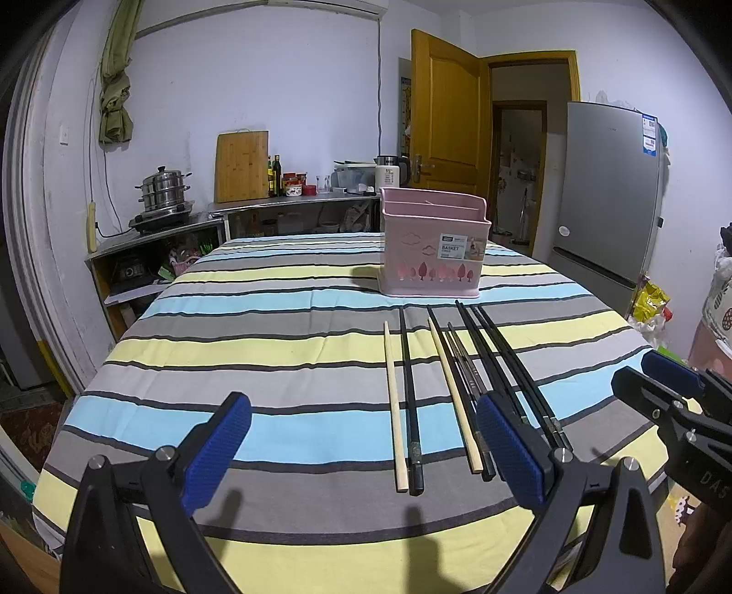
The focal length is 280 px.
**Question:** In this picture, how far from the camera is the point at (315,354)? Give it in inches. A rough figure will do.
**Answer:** About 10 inches from the camera.

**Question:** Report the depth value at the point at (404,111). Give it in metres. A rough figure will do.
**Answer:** Close to 1.70 metres.

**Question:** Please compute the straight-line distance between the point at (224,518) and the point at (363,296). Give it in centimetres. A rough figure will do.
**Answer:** approx 30 centimetres

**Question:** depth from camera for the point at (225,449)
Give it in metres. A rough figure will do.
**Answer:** It's 0.08 metres away.

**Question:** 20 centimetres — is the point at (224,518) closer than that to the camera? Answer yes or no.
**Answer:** Yes

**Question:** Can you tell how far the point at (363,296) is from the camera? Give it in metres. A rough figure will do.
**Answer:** It's roughly 0.37 metres from the lens.

